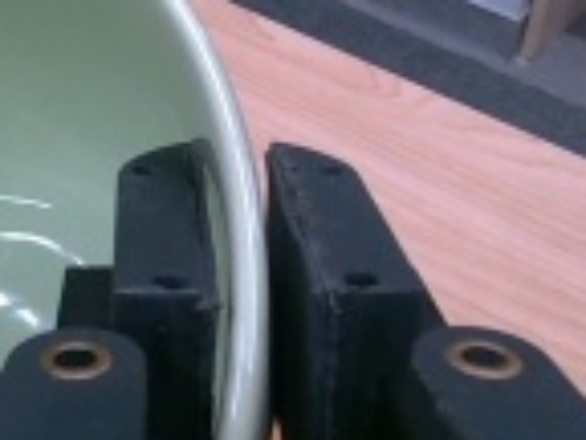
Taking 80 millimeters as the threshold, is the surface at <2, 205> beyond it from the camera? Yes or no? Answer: Yes.
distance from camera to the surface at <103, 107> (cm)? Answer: 13.3
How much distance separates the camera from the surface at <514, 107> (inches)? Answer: 60.0
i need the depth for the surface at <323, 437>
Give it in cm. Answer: 7.6
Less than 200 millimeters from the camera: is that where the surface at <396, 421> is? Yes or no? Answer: Yes.
